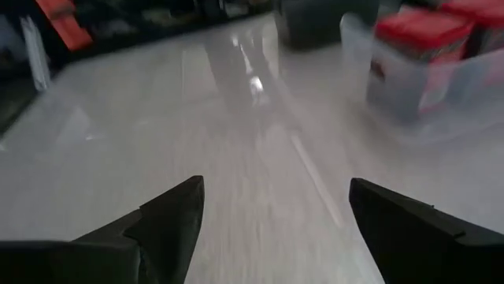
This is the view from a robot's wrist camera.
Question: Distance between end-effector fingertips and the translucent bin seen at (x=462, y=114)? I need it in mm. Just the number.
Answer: 240

